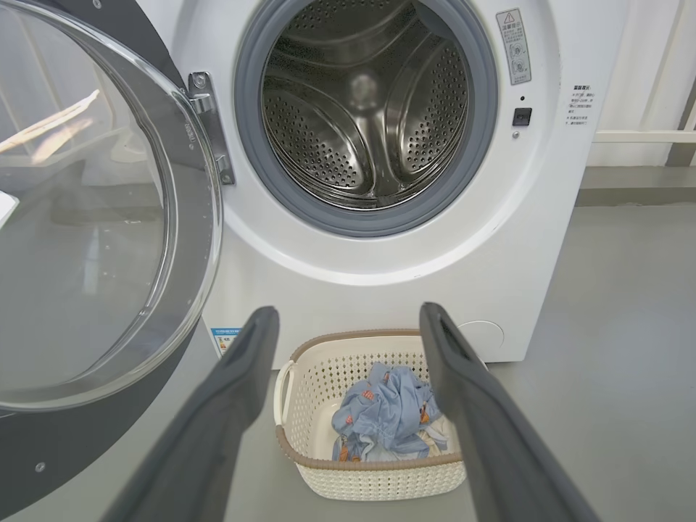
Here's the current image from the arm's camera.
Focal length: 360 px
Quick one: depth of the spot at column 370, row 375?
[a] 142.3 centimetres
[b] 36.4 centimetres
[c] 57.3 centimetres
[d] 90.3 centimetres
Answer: [c] 57.3 centimetres
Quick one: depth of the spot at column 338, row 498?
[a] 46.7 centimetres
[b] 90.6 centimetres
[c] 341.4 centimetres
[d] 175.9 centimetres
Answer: [a] 46.7 centimetres
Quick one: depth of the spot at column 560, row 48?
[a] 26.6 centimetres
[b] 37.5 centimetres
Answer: [b] 37.5 centimetres
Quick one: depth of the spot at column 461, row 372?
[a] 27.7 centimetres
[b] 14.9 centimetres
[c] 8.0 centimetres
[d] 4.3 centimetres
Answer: [c] 8.0 centimetres
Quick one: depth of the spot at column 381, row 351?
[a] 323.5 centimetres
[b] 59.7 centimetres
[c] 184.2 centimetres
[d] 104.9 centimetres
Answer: [b] 59.7 centimetres
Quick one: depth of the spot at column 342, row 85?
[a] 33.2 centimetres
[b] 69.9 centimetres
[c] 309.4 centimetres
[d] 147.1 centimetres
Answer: [b] 69.9 centimetres
